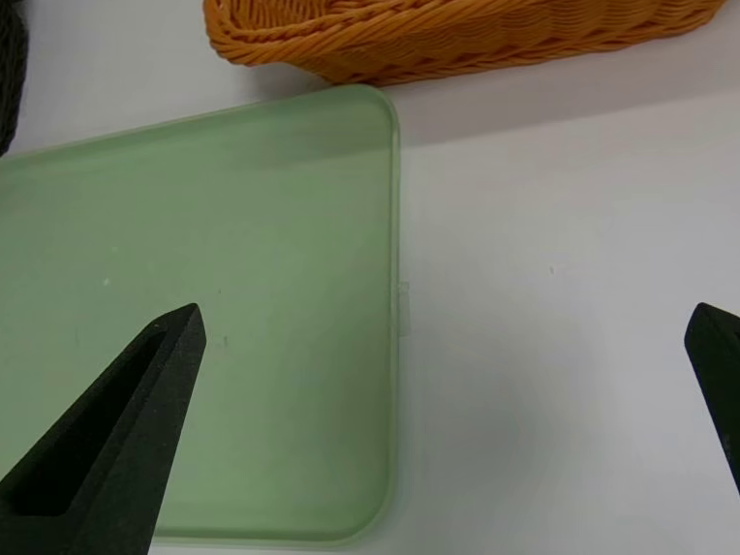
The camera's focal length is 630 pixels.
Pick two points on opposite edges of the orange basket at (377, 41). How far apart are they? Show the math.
True size ≈ 23.0 cm
Edges: (211, 42), (641, 42)
Size in pixels = 641 - 211 = 430 px
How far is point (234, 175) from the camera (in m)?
0.402
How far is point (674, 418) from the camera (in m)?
0.287
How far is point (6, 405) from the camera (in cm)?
41.0
